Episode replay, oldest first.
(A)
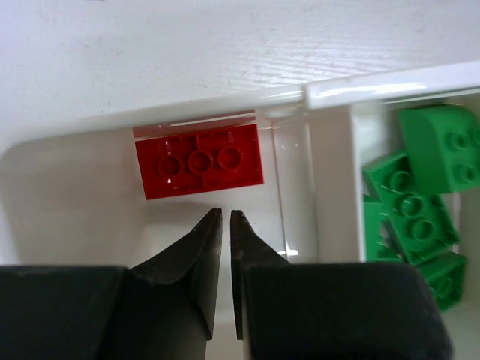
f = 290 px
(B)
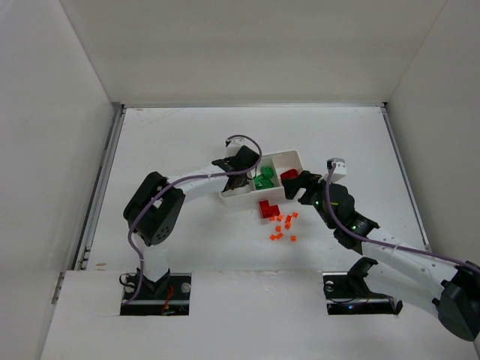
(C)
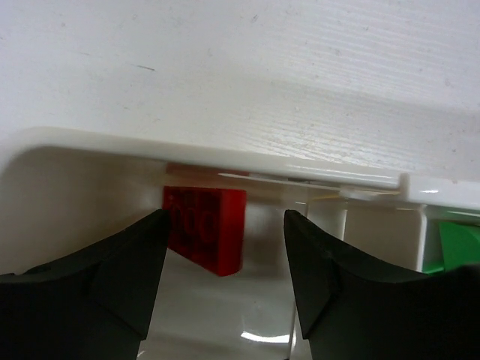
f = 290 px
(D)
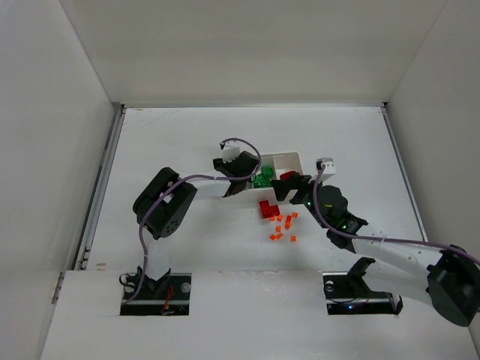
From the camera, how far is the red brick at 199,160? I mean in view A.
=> Roughly 149 millimetres.
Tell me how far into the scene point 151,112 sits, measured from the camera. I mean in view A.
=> Roughly 88 millimetres.
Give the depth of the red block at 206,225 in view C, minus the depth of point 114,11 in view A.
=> -34 millimetres.
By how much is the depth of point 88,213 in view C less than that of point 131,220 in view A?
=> 24 millimetres.
